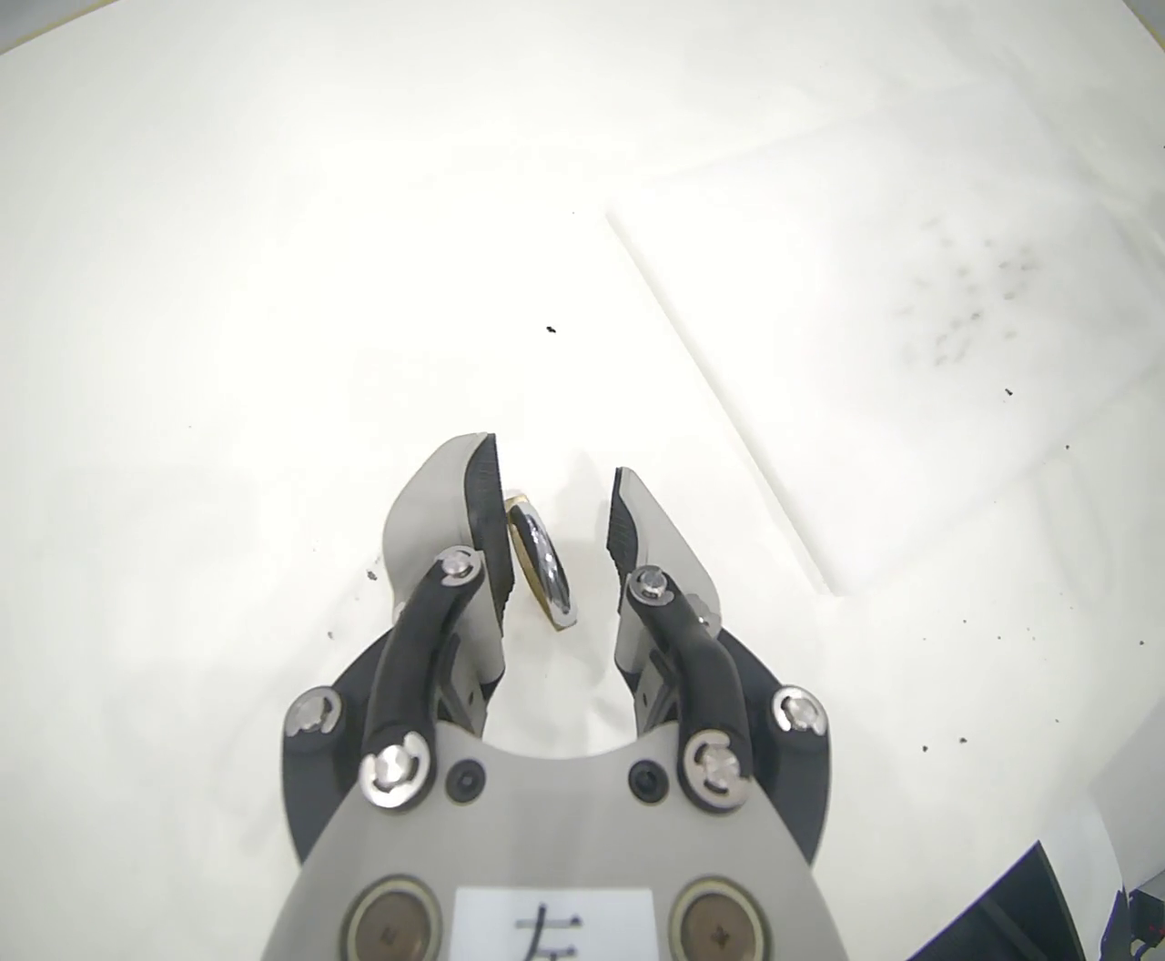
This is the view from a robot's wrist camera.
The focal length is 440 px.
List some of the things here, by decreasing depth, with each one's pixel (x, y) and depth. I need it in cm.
- black plastic part: [403, 699]; 6.6 cm
- black plastic part: [793, 770]; 6.4 cm
- black plastic part: [648, 780]; 6.2 cm
- black plastic part: [465, 781]; 6.1 cm
- black plastic part: [315, 783]; 6.1 cm

